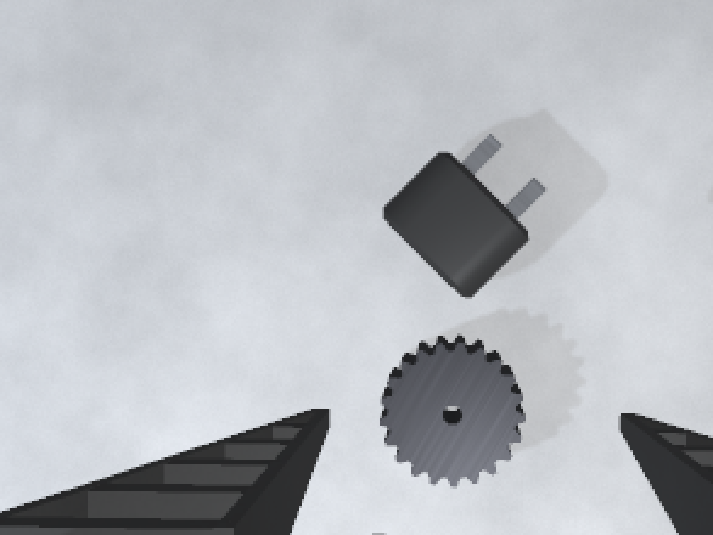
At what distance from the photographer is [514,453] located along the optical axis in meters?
0.245

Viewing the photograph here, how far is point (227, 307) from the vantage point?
0.256 m

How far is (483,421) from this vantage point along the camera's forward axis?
0.751ft

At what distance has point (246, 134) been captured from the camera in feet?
0.821

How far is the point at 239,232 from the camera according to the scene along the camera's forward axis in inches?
9.98

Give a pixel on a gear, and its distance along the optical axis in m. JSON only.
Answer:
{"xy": [451, 431], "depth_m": 0.231}

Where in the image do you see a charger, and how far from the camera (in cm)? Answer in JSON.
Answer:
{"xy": [461, 220], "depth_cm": 21.6}

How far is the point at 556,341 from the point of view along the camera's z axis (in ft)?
0.784
